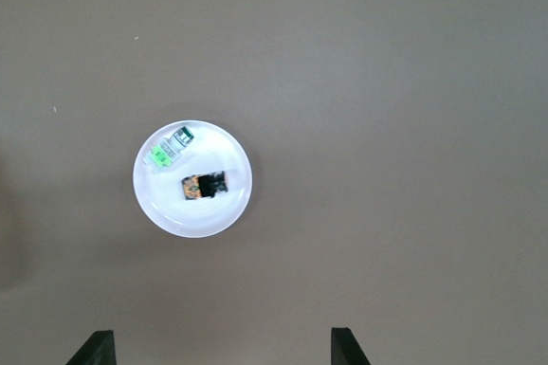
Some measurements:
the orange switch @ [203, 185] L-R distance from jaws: 2 in to the left.
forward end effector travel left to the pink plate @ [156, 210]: 17 in.
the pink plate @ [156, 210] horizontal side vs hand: Left.
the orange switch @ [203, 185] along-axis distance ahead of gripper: 16 in.
